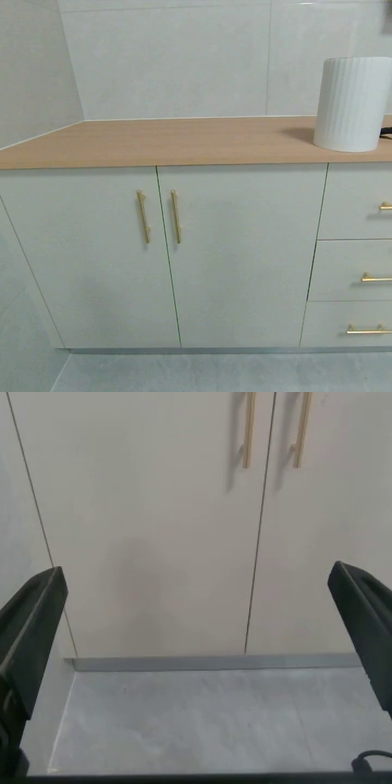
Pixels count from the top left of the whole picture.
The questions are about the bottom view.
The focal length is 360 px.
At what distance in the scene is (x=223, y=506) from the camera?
0.620 metres

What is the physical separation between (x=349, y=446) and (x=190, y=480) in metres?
0.258

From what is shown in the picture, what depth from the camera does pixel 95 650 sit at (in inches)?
30.92

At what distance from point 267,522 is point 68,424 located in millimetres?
364

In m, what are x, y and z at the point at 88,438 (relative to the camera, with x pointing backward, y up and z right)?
(-0.531, 0.227, -0.163)

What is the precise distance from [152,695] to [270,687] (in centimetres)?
28.8

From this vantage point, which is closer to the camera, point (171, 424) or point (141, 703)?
point (171, 424)

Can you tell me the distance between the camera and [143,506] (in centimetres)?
60.3

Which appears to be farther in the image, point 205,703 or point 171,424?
point 205,703

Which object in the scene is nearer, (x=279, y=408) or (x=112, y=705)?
(x=279, y=408)

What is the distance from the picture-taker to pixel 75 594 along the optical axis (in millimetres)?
698

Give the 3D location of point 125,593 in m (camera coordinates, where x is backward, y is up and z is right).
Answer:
(-0.705, -0.012, -0.142)

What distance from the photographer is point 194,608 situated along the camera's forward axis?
2.445 feet

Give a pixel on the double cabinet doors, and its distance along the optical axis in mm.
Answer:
(262,512), 635 mm

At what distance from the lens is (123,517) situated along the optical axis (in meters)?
0.611

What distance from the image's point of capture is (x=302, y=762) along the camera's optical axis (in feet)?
2.403

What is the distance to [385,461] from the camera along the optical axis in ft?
1.978

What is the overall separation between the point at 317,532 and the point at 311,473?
0.112m
